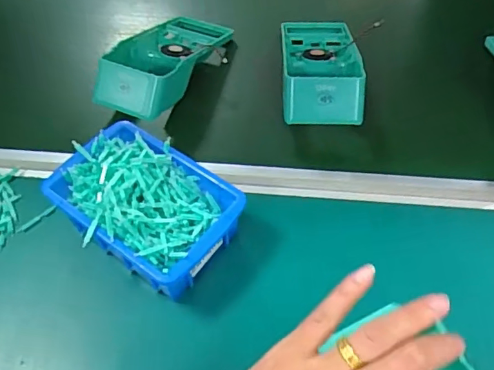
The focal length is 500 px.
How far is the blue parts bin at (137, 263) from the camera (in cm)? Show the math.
Edges: (75, 152), (212, 256)
Physical size ≈ 14.1 cm
Apparent size = √((212 - 75)² + (256 - 152)²) = 172 px
Distance = focal length · physical size / apparent size = 500 · 14.1 / 172 = 41.0 cm
